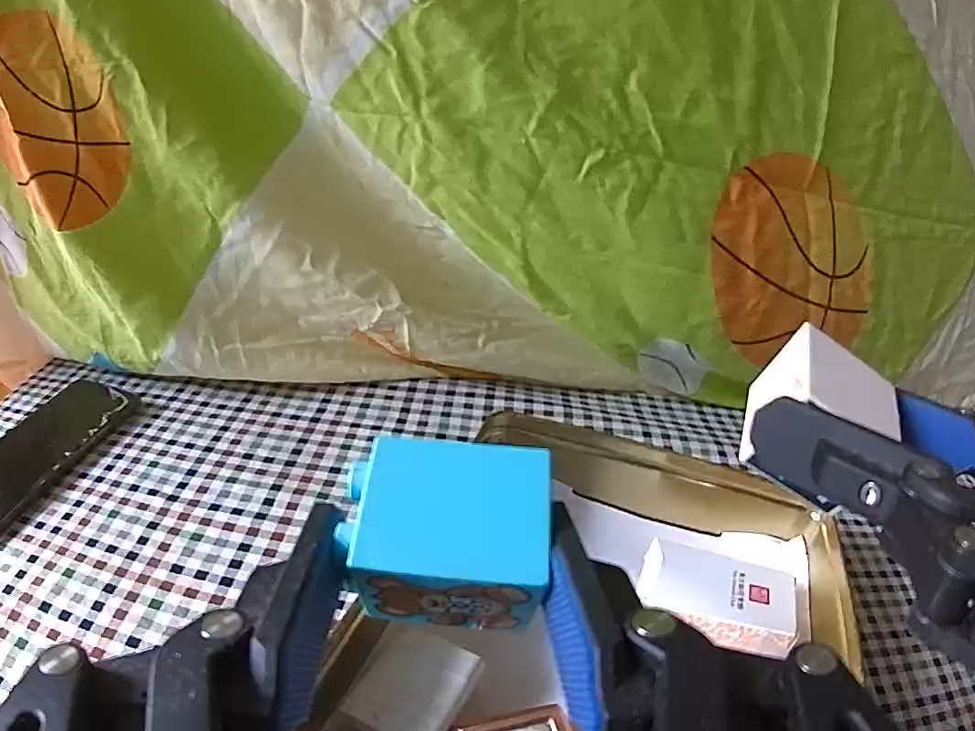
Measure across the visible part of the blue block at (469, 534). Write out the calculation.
Physical size ≈ 4.2 cm
Edge pixels: (340, 525), (552, 541)
Size in the image = √((552 - 340)² + (541 - 525)²) = 213 px
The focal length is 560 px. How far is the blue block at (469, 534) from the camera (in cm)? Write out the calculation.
Depth = focal length × physical size / size in the image = 560 × 4.2 / 213 = 11.0 cm
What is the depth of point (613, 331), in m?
0.367
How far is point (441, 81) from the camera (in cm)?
27.8
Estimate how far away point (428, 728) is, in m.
0.162
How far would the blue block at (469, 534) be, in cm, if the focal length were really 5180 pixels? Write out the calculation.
Depth = focal length × physical size / size in the image = 5180 × 4.2 / 213 = 102.1 cm
